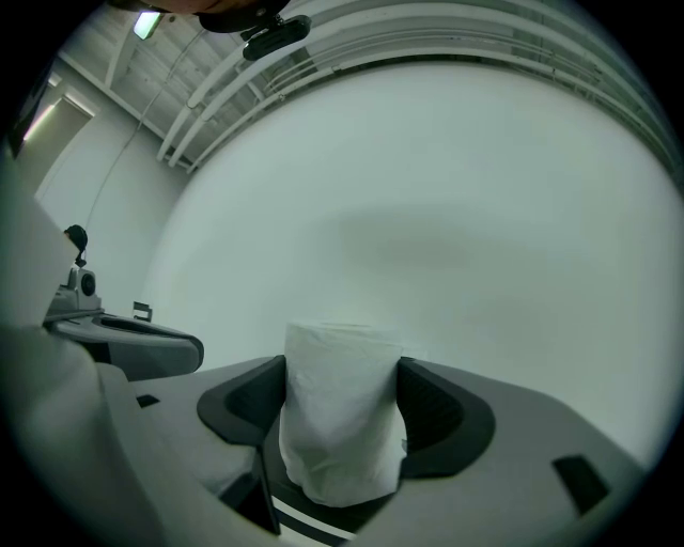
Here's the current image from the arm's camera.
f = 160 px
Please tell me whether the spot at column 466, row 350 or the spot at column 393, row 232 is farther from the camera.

spot at column 393, row 232

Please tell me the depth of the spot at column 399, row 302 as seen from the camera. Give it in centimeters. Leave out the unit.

15.5

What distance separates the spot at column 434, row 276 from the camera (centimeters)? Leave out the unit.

15.1

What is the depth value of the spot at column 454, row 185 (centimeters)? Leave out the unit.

17.1

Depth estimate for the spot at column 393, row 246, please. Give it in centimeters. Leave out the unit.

17.5

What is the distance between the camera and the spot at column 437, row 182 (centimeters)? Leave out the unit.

18.0

